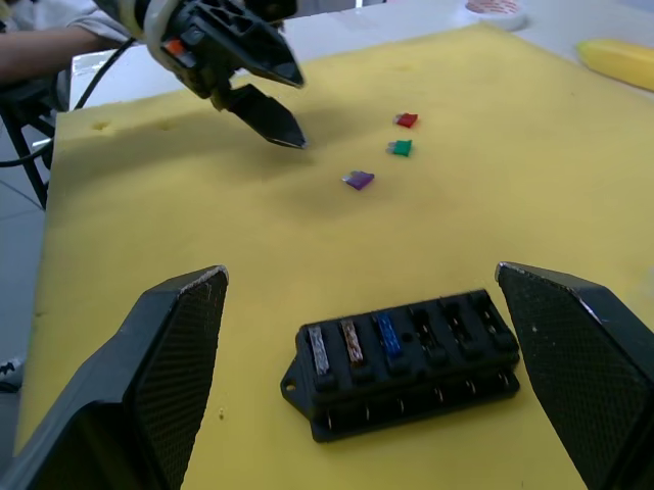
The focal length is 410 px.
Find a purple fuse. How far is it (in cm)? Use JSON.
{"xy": [358, 180], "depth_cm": 29.3}
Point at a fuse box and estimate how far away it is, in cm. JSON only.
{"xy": [408, 357], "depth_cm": 16.3}
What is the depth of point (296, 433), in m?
0.168
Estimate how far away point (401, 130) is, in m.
0.346
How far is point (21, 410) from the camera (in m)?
0.185
